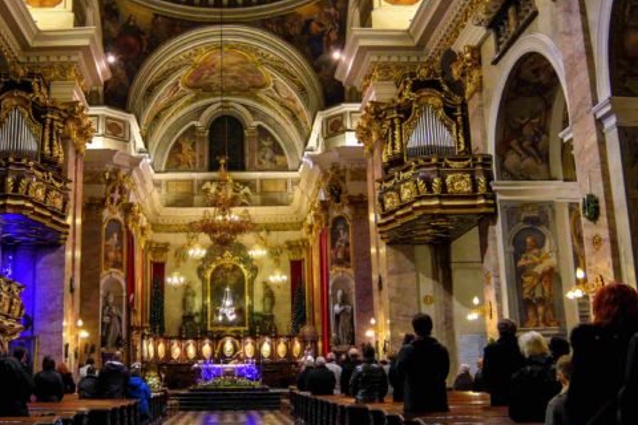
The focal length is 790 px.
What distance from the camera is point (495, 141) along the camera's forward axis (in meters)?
12.9

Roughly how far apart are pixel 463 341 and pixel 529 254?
127 inches

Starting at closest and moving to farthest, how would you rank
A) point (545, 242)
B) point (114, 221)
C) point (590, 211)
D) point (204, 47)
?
point (590, 211), point (545, 242), point (114, 221), point (204, 47)

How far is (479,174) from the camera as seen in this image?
42.1 feet

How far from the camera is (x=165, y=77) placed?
2915 centimetres

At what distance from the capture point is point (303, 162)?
28861 millimetres

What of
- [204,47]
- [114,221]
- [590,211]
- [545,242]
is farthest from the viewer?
[204,47]

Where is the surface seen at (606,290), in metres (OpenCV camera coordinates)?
(1.10, 0.30, 3.21)

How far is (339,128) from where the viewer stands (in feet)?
77.8

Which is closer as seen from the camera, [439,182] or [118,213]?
[439,182]

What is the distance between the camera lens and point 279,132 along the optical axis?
110 feet

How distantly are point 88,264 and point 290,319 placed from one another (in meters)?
11.6

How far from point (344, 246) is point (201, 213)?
9379 millimetres

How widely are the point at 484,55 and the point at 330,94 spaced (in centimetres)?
1365

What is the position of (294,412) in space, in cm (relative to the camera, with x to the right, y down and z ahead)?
(-52, 394, 1579)

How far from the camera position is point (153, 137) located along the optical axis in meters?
31.9

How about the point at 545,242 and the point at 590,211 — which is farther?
the point at 545,242

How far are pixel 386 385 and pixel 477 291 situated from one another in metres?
6.81

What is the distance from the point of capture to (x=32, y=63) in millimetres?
16072

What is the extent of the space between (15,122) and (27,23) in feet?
8.64

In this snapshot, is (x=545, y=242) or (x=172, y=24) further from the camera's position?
(x=172, y=24)

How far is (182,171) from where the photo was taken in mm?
33218

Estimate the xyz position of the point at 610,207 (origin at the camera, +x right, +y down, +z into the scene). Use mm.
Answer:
(3121, -57, 8910)
